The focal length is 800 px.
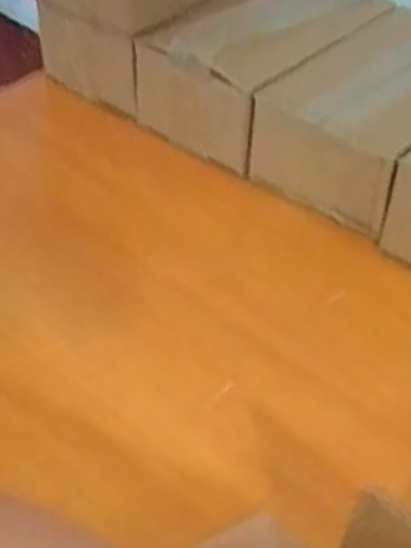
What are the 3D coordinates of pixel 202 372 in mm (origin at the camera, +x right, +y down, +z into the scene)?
(-1, 60, 482)

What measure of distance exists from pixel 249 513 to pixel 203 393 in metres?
0.10

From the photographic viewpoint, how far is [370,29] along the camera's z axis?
0.69 meters

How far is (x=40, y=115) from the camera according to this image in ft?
2.45

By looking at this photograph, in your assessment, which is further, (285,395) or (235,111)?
(235,111)

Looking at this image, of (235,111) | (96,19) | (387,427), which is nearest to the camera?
(387,427)

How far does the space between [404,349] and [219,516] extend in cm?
18.1

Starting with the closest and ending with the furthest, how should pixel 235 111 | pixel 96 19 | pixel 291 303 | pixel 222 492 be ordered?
pixel 222 492 → pixel 291 303 → pixel 235 111 → pixel 96 19

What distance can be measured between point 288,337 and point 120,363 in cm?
10.9

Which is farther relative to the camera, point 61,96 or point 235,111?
point 61,96

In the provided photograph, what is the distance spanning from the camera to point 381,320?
522 mm

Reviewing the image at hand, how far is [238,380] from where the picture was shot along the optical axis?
479 millimetres

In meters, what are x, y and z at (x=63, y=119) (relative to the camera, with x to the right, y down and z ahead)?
(-0.129, -0.140, 0.745)

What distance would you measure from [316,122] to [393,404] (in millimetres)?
219

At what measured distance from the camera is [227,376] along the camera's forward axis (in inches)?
18.90

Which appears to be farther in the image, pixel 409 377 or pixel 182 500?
pixel 409 377

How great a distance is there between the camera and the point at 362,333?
0.51m

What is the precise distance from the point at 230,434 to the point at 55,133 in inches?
15.99

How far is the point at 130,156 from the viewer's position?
695 mm

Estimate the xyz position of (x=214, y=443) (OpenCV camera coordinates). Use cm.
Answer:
(0.5, 9.5, 44.1)

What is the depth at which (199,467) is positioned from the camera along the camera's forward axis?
0.42 meters

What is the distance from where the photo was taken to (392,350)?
0.51 metres

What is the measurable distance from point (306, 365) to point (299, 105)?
0.20 m
